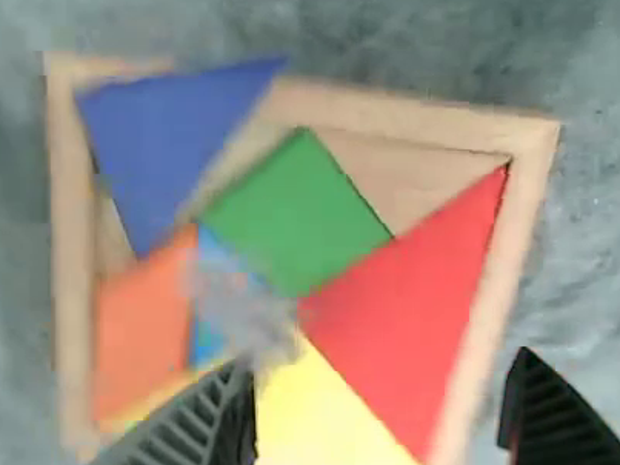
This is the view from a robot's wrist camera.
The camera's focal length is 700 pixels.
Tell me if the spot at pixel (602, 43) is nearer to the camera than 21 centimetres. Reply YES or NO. YES
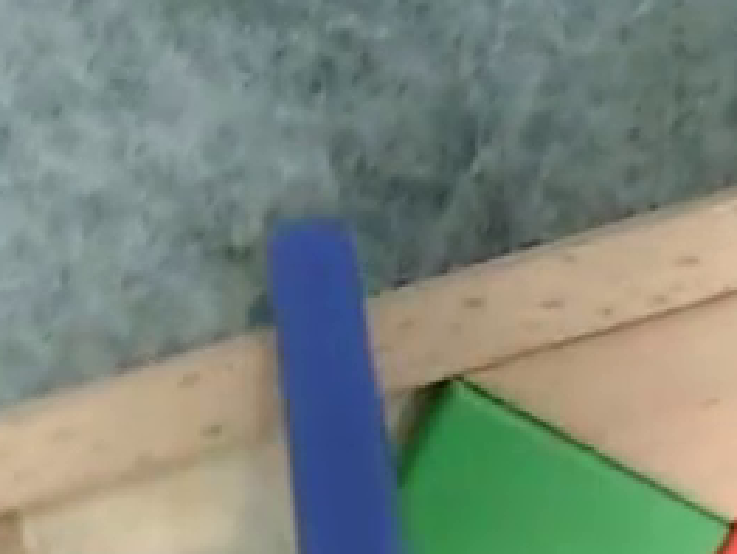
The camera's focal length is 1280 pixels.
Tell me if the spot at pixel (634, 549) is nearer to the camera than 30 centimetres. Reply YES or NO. YES
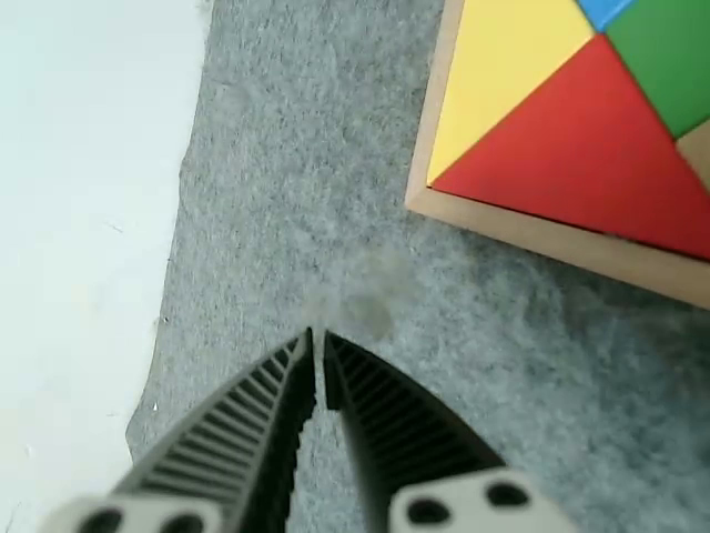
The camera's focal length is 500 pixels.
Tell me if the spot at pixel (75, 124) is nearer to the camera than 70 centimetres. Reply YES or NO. YES
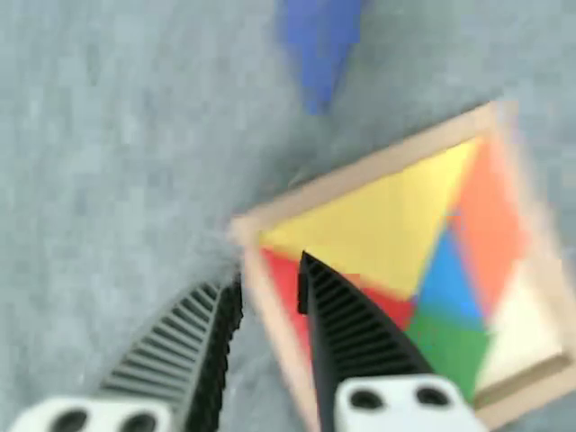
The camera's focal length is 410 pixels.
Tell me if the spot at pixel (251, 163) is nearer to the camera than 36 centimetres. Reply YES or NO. YES
